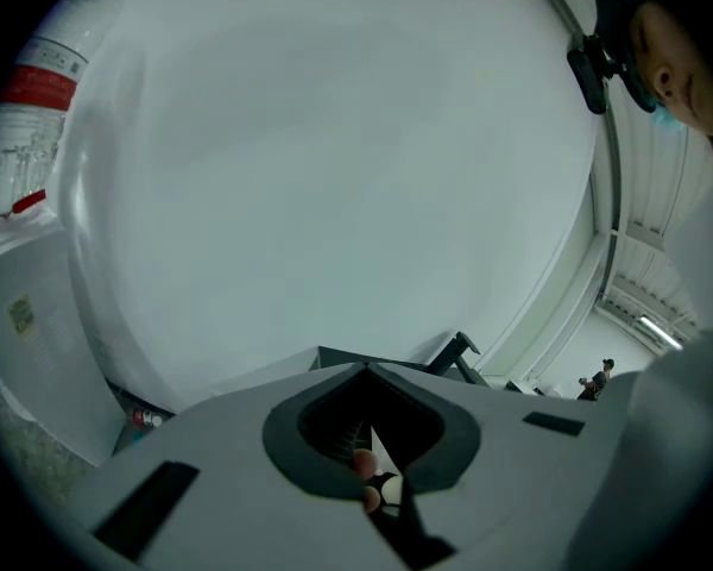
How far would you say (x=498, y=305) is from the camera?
1.832 feet

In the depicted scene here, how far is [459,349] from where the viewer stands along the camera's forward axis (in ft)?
1.61

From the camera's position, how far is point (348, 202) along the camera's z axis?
29.2 cm

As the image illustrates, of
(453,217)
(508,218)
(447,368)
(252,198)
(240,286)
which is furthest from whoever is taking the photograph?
(447,368)

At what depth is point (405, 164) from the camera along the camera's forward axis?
0.914 ft

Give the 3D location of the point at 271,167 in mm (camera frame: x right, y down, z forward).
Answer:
(-136, -185, 236)

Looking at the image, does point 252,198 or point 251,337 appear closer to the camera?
point 252,198

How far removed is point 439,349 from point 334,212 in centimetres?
55.2

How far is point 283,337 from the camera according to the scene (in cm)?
39.5

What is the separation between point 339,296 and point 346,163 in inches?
10.07

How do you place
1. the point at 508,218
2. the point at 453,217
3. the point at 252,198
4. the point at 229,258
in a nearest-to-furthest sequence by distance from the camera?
the point at 252,198
the point at 229,258
the point at 453,217
the point at 508,218

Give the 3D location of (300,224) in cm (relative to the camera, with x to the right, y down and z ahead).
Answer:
(-9.7, -10.5, 29.1)

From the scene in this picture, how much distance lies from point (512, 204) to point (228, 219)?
0.67 metres

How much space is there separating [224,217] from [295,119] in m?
0.20

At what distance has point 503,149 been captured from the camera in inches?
11.43

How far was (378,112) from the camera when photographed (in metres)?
0.23

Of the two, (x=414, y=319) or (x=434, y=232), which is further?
(x=414, y=319)

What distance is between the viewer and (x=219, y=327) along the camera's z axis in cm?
34.3

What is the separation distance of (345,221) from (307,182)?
93 mm

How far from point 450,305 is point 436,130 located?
0.44 meters

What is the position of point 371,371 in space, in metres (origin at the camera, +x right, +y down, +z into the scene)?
(0.008, 0.050, 0.099)

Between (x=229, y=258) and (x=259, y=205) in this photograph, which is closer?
(x=259, y=205)

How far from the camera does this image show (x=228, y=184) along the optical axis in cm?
23.0
